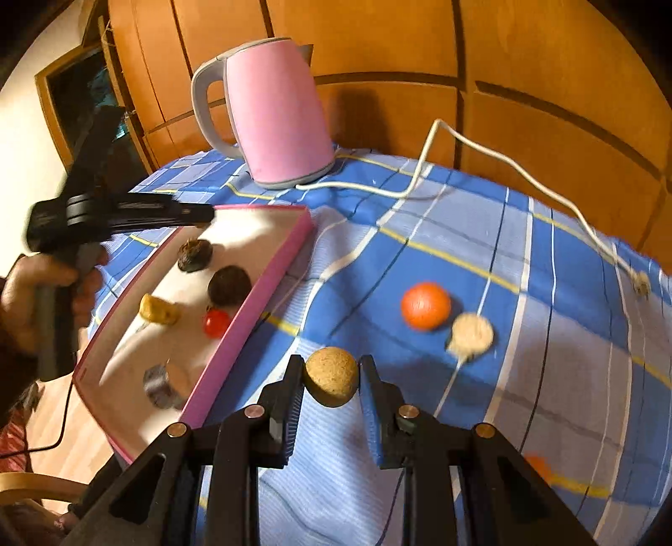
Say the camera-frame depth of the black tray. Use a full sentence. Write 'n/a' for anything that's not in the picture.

n/a

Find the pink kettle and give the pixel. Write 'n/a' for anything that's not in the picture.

(281, 114)

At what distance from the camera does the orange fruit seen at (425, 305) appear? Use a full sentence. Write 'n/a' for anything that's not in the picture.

The range from the camera to the orange fruit seen at (425, 305) is 7.0 in.

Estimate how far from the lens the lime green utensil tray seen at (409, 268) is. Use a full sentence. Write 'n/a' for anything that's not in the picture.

n/a

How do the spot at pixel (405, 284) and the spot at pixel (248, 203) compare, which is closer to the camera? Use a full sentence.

Looking at the spot at pixel (405, 284) and the spot at pixel (248, 203), the camera sits closer to the spot at pixel (405, 284).

